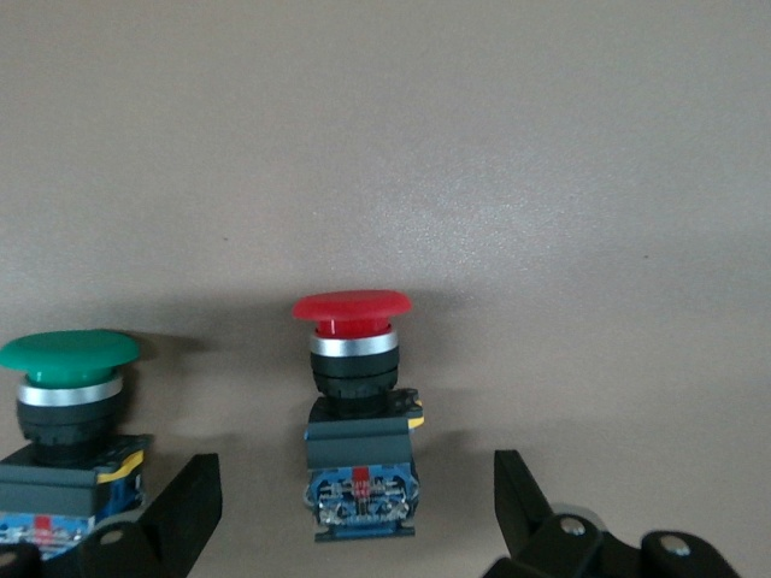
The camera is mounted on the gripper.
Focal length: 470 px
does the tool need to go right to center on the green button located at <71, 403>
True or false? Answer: false
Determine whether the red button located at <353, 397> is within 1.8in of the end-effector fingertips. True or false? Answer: true
